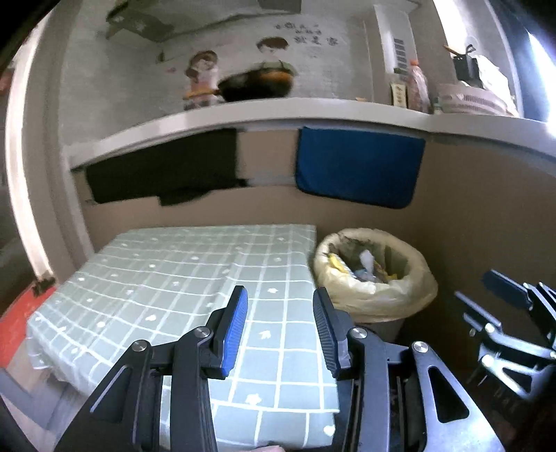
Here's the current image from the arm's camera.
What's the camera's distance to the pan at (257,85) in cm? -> I'd estimate 62.2 cm.
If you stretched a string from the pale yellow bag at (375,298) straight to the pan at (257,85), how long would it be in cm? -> Straight line: 74.4 cm.
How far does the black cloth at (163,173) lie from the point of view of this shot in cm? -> Close to 56.7 cm.
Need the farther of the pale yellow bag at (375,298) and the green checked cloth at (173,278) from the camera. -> The green checked cloth is the more distant one.
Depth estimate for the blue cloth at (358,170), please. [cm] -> Looks like 54.1 cm.
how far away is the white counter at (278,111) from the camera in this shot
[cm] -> The depth is 47.0 cm.
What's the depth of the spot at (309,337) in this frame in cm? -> I'd say 26.4 cm.
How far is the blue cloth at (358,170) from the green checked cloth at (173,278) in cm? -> About 52.6 cm.
